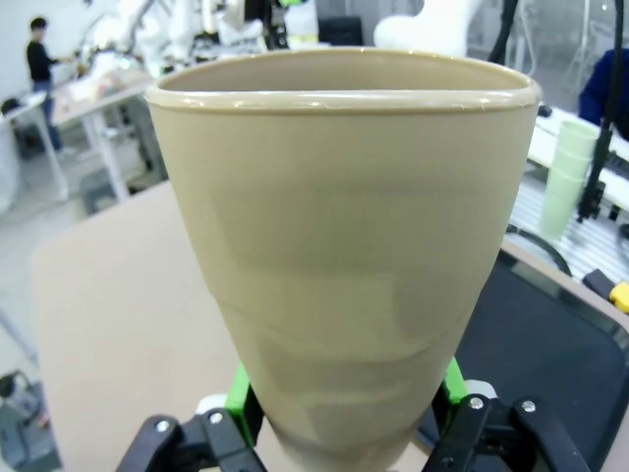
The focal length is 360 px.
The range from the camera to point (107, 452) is 25.2 cm.
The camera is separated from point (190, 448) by 8.3 cm.
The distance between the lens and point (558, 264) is 60.0 cm.
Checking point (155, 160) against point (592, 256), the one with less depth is point (592, 256).
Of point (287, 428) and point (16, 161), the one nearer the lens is point (287, 428).
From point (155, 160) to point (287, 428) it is 260.7 cm.
